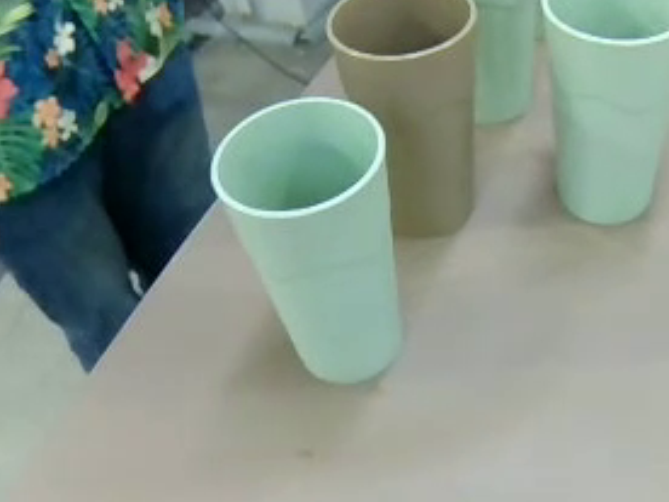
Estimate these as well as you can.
1. Looking at this photo, would you say the point at 224,200 is nearer to the camera than the brown cup at 406,107? Return a boolean.
True
2. Along the viewing direction, how far away is the point at 641,364? I need it in inches. Use a full sentence.
The distance from the camera to the point at 641,364 is 20.0 inches.
3. Estimate the camera's range to the point at 32,369. I need it in inches. Use a full sentence.
The point at 32,369 appears at a camera distance of 71.8 inches.
4. Estimate how far the brown cup at 406,107 lies from the point at 667,241 in the physical scene. I need it in inches. Use a full sentence.
The 3D distance between the point at 667,241 and the brown cup at 406,107 comes to 8.1 inches.
5. how far away is the point at 595,141 from the camera in this shot
I need it in inches. Use a full sentence.
Judging by eye, the point at 595,141 is 21.0 inches from the camera.
6. From the point at 595,141, how far is the point at 641,364? I need it in inches. Use a full sentence.
As the crow flies, the point at 595,141 to the point at 641,364 is 5.6 inches.
7. How far is the point at 112,500 from the point at 379,311? I need it in inches. Use a full sentence.
As the crow flies, the point at 112,500 to the point at 379,311 is 7.8 inches.
